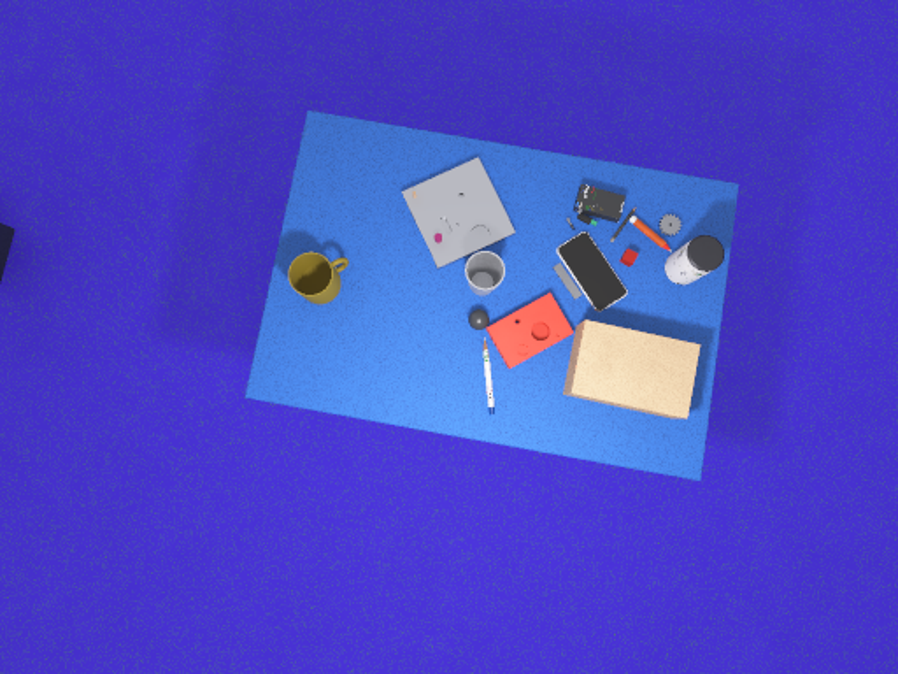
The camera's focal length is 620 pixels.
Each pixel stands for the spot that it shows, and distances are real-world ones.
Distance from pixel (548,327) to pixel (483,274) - 16.1 cm
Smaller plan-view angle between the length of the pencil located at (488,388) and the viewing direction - 4°
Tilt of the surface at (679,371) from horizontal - 0°
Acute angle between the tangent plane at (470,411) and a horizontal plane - 0°
